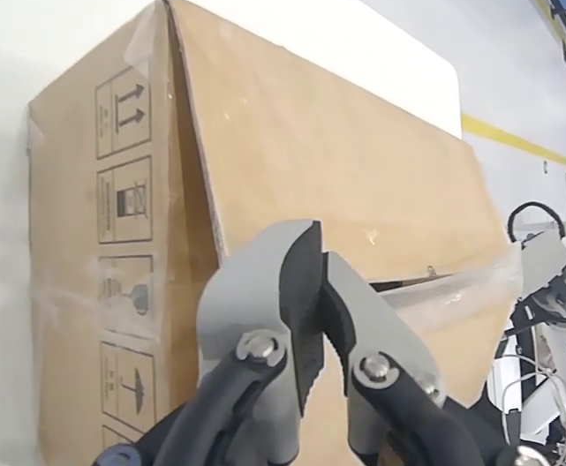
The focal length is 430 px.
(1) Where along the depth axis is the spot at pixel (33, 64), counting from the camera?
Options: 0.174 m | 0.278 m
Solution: 0.278 m
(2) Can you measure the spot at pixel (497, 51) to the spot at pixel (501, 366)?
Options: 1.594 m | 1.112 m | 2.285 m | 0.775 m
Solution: 2.285 m
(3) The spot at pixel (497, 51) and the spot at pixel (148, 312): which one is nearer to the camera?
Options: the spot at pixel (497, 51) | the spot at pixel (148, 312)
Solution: the spot at pixel (148, 312)
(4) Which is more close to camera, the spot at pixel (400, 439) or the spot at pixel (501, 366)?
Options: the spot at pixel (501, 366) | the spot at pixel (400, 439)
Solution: the spot at pixel (400, 439)
